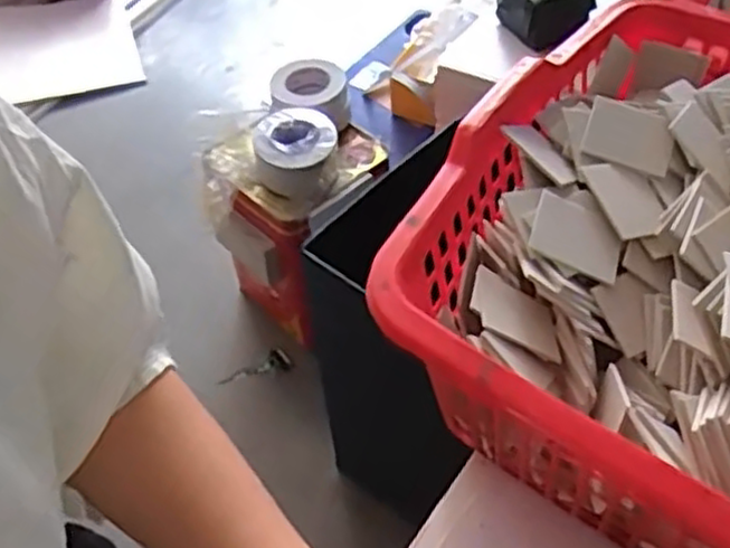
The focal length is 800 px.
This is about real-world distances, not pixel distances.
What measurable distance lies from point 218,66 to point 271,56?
5.65 inches

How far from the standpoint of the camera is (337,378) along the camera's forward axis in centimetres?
126.8

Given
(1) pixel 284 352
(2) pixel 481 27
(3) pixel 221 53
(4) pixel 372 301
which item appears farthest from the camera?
(3) pixel 221 53

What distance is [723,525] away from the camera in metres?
0.330

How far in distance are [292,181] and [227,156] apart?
0.395ft

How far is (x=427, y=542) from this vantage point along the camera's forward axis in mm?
497

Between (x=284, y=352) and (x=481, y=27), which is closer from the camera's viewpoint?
(x=284, y=352)

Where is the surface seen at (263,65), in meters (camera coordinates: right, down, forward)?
(-0.273, -0.561, 2.166)

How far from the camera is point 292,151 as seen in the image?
1.230 metres

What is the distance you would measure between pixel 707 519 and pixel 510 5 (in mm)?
1186

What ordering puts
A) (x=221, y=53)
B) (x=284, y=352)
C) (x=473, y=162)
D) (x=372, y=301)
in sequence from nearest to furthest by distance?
1. (x=372, y=301)
2. (x=473, y=162)
3. (x=284, y=352)
4. (x=221, y=53)

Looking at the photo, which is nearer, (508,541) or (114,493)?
(114,493)

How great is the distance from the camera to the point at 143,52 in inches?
84.88

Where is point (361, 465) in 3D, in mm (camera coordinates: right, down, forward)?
(-5, 302, 1266)

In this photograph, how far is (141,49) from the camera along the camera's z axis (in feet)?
7.064

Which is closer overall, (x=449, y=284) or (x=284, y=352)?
(x=449, y=284)

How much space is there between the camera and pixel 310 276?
4.046 ft

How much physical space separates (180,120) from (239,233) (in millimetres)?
815

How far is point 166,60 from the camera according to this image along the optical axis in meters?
2.155

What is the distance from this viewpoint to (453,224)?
470 millimetres

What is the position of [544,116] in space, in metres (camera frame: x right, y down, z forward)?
(0.116, -0.101, 0.512)

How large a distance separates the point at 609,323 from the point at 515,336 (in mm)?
58

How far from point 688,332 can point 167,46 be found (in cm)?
204.7
